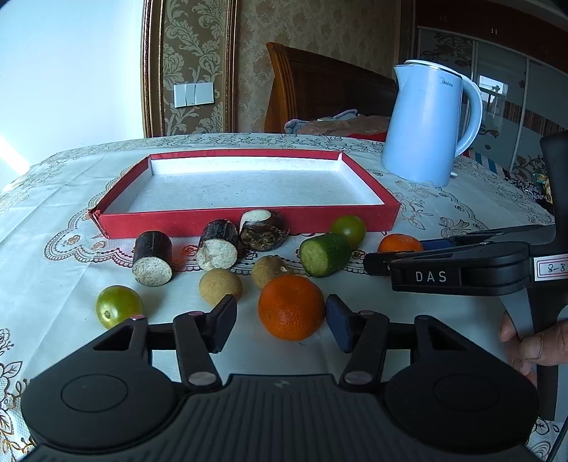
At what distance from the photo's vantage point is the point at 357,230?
24.0 cm

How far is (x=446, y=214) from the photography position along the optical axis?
0.336 meters

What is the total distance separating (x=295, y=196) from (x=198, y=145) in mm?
324

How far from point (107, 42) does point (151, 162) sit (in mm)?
695

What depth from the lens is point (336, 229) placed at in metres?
0.245

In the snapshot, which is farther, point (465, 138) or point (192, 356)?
point (465, 138)

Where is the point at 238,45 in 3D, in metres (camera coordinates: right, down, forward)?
(-0.189, -0.854, 0.956)

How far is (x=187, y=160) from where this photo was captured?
0.385 metres

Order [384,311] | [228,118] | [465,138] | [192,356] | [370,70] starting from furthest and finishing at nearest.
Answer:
1. [370,70]
2. [228,118]
3. [465,138]
4. [384,311]
5. [192,356]

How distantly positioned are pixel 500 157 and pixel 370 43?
7.484ft

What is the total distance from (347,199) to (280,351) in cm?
23.9

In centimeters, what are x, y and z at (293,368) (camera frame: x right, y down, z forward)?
(0.8, 8.0, 14.8)

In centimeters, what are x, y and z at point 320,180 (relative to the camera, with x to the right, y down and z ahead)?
(5.9, -8.4, 39.0)

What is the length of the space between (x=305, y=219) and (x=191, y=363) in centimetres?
20.0

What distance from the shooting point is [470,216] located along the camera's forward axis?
338 mm

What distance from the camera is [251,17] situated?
3.032 feet

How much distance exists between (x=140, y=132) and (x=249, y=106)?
1.855ft

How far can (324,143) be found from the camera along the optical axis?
61.6 cm

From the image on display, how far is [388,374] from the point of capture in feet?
0.473

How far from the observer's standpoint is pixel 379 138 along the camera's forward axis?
1.312 m

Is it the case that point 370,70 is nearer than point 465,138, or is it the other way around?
point 465,138

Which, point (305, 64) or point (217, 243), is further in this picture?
point (305, 64)

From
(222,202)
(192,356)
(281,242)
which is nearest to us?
(192,356)
